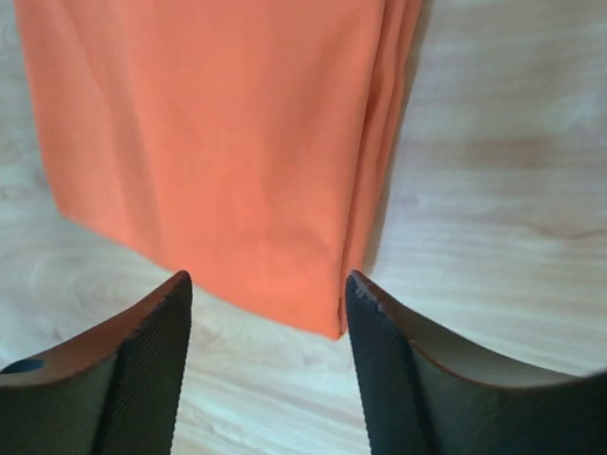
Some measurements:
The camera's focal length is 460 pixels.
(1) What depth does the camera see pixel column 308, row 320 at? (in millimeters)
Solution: Around 232 mm.
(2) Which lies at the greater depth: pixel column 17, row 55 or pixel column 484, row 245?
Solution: That's pixel column 17, row 55.
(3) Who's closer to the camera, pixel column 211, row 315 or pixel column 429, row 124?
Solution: Closer: pixel column 429, row 124
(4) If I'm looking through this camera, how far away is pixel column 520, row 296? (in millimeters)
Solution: That's 196 mm.
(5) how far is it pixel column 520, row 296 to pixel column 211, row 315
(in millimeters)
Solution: The distance is about 184 mm.
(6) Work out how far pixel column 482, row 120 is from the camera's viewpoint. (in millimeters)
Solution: Roughly 179 mm.
